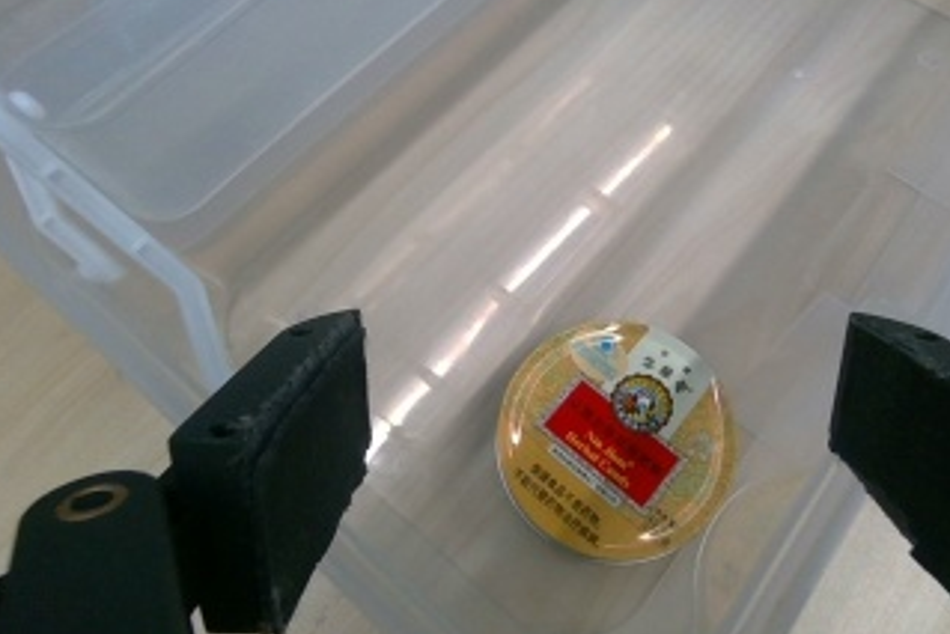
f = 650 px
Prompt: Please compute the straight-line distance between the box located at 498,147 and the round candy tin located at 617,436.
(A) 0.063 m
(B) 0.269 m
(C) 0.130 m
Response: C

Prompt: From the camera's point of view, which is nearer: the box or the round candy tin?
(A) the round candy tin
(B) the box
Response: A

Prompt: How much is the width of the round candy tin?
(A) 0.069 m
(B) 0.042 m
Response: A

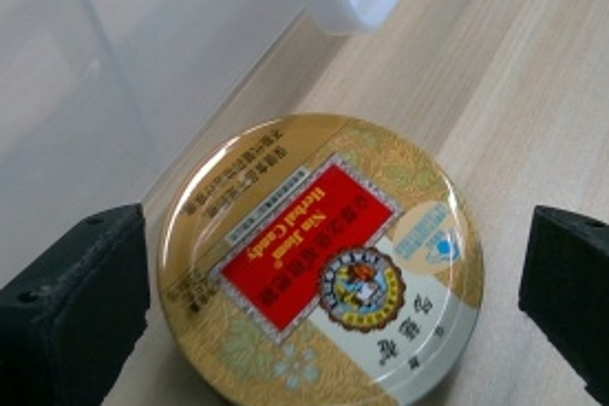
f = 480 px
Prompt: Please compute the straight-line distance between the red label located at 336,215 and the round candy tin located at 321,265.
Response: 0.012 m.

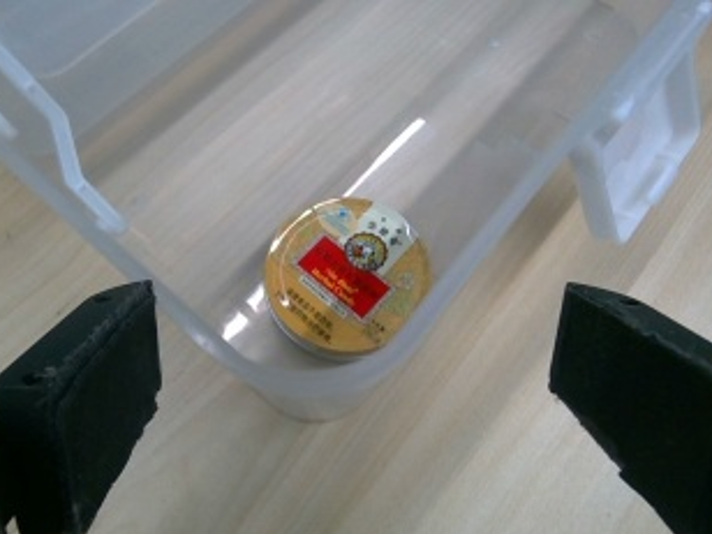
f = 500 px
Prompt: Please compute the straight-line distance between the Nin Jiom candy tin located at 347,271 and the box located at 188,116.
(A) 0.137 m
(B) 0.300 m
Response: A

